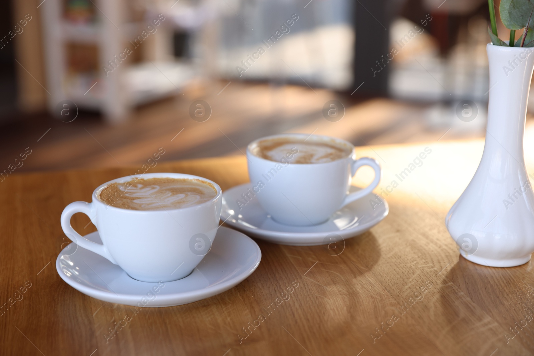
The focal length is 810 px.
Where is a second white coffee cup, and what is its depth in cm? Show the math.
Position in the image: (149, 234)
Opposite edges: (64, 230), (215, 235)
Size in pixels = √((215 - 64)² + (235 - 230)²) = 151 px
Actual size ≈ 10.8 cm
Distance from the camera = focal length · actual size / size in pixels = 810 · 10.8 / 151 = 57.9 cm
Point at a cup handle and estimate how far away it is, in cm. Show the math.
Position in the image: (77, 236)
Opposite edges: (68, 205), (114, 264)
Size in pixels = √((114 - 68)² + (264 - 205)²) = 75 px
Actual size ≈ 5.5 cm
Distance from the camera = focal length · actual size / size in pixels = 810 · 5.5 / 75 = 59.4 cm
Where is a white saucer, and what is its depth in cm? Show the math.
Position in the image: (179, 292)
Opposite edges: (63, 279), (259, 263)
Size in pixels = √((259 - 63)² + (279 - 263)²) = 197 px
Actual size ≈ 14.5 cm
Distance from the camera = focal length · actual size / size in pixels = 810 · 14.5 / 197 = 59.6 cm
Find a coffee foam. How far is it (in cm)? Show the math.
Position in the image: (157, 194)
Opposite edges: (96, 195), (216, 192)
Size in pixels = √((216 - 96)² + (195 - 192)²) = 120 px
Actual size ≈ 9.0 cm
Distance from the camera = focal length · actual size / size in pixels = 810 · 9.0 / 120 = 60.8 cm
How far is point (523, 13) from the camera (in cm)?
57.7
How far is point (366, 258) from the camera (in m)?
0.648
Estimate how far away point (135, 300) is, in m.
0.560
